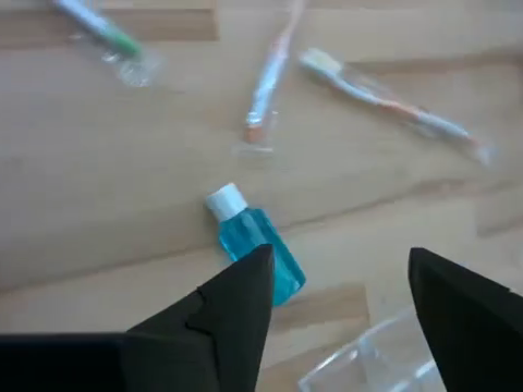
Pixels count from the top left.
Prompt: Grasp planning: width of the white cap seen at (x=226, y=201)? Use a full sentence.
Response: The width across the white cap seen at (x=226, y=201) works out to 23mm.

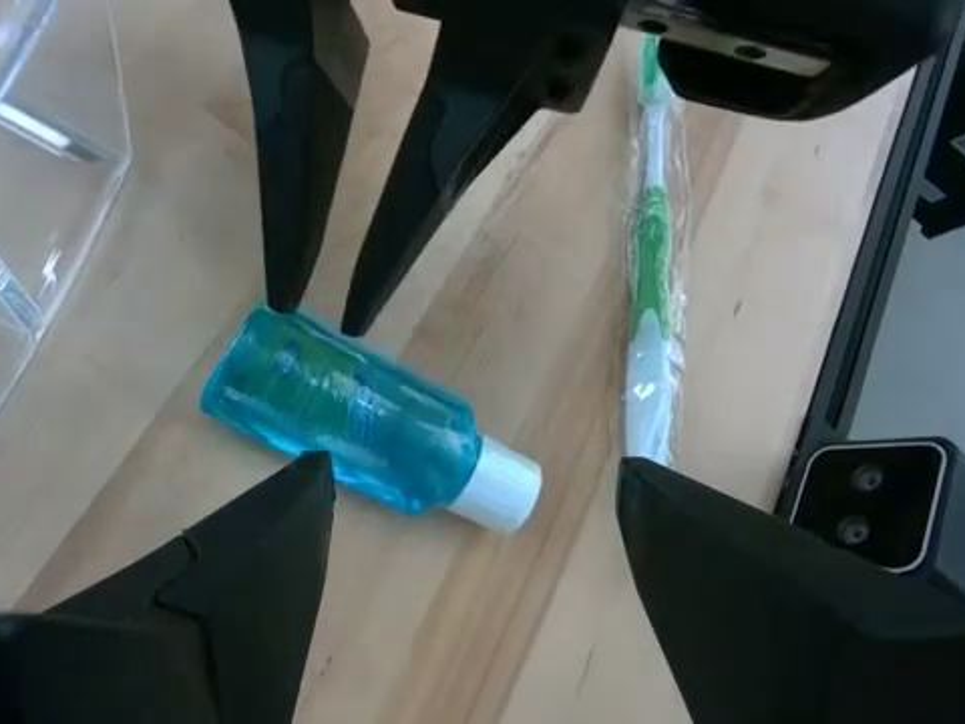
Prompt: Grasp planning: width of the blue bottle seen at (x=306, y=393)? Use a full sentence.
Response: The width across the blue bottle seen at (x=306, y=393) works out to 34mm.

